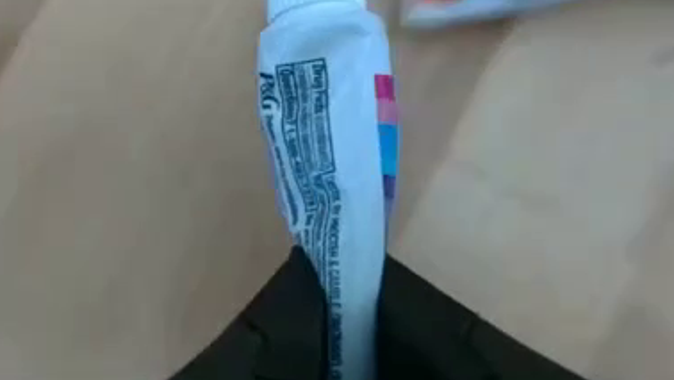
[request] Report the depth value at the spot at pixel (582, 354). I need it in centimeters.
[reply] 12.5 cm
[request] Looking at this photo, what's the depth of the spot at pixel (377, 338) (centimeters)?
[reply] 8.5 cm
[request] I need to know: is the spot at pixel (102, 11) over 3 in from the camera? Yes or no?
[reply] Yes
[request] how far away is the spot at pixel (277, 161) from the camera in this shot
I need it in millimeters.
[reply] 92 mm
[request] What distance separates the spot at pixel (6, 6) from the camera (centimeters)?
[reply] 12.1 cm
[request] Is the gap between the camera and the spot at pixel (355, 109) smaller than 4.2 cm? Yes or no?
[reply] No
